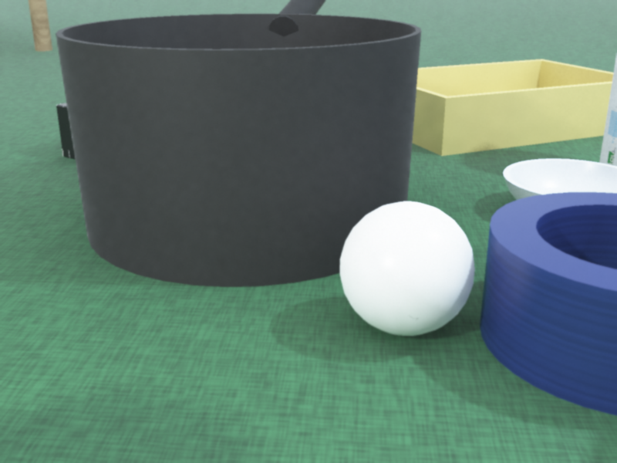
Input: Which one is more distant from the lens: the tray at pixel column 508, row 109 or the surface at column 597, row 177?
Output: the tray at pixel column 508, row 109
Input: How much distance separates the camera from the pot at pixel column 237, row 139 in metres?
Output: 0.32 metres
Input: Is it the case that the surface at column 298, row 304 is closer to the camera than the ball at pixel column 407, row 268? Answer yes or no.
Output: no
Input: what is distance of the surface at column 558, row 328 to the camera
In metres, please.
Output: 0.25 metres
